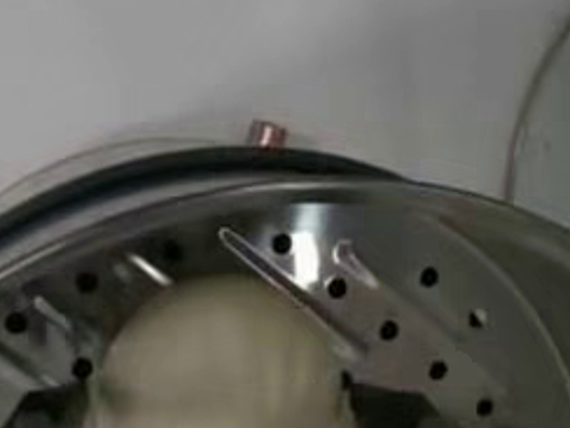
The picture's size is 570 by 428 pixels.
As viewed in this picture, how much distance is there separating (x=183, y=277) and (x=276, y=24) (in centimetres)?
19.0

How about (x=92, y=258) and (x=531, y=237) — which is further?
(x=92, y=258)

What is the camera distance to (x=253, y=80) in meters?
0.387

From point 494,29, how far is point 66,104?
0.231 meters

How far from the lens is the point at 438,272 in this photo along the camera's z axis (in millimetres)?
268

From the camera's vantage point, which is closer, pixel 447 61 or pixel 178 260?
pixel 178 260

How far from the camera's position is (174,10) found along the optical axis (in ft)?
1.211

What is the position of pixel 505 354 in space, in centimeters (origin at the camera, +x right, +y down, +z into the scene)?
(7.6, 4.9, 28.1)

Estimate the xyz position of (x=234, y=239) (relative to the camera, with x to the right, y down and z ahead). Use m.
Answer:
(-0.017, 0.008, 0.243)

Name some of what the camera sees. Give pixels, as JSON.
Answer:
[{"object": "cream-white dough bun", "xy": [218, 377]}]

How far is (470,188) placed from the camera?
435 millimetres

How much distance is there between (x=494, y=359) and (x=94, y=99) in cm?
21.3

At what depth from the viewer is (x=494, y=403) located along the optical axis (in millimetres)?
283

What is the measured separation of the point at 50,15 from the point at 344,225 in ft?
0.616

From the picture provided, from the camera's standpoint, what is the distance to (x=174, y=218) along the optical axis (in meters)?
0.171

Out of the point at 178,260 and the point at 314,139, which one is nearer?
the point at 178,260

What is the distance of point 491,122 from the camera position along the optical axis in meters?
0.435

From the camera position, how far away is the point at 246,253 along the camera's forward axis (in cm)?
24.5
